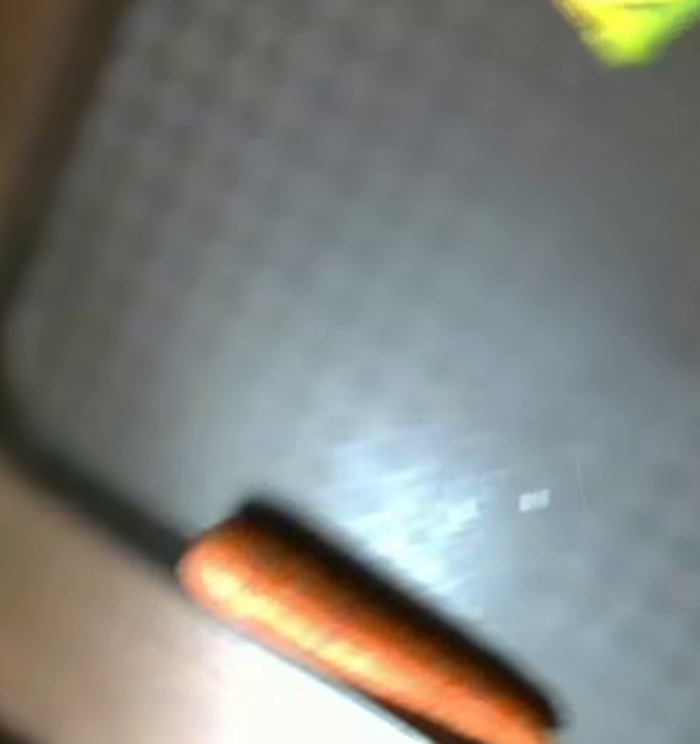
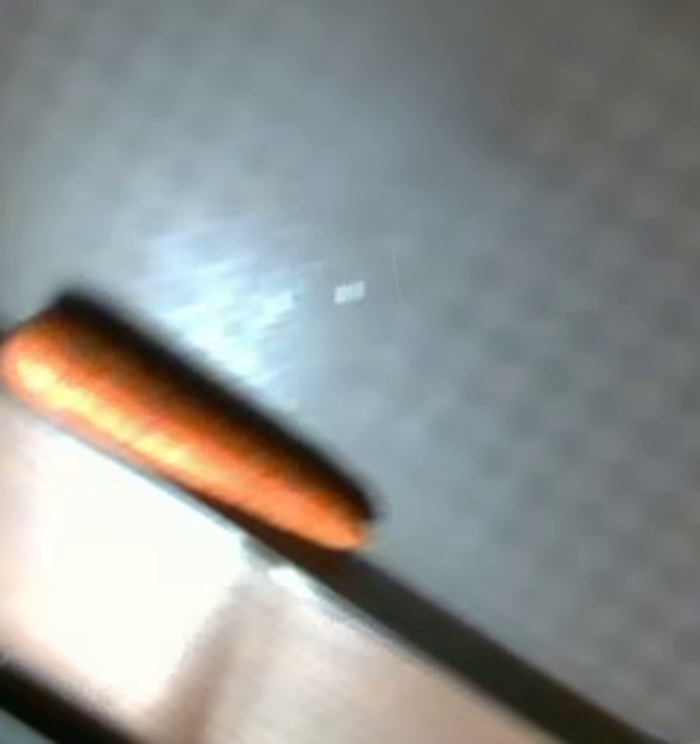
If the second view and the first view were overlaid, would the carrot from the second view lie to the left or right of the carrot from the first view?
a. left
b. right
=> a
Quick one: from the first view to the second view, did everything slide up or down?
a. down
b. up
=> b
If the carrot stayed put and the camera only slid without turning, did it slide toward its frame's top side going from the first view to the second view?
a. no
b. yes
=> a
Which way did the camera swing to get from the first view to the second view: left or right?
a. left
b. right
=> b
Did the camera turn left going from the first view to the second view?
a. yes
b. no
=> b
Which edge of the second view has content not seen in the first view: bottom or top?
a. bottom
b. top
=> a
